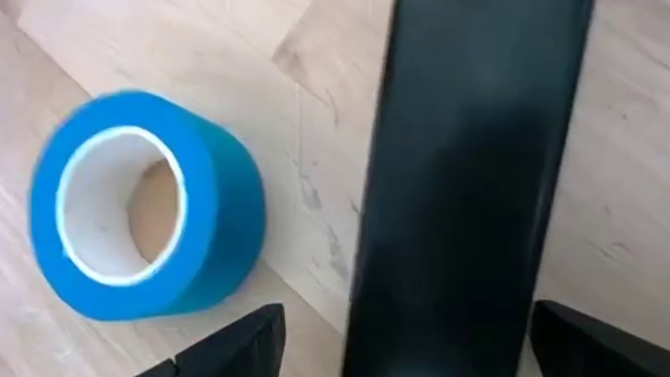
**Question:** How would the gripper need to translate, in its own coordinates, for its tips to touch the blue tape roll @ (142, 200), in cm?
**Answer:** left: 7.7 / up: 2.1 / forward: 3.4

**Question:** In image terms, is the stapler @ (464, 229) left of the end effector?
**Answer:** No.

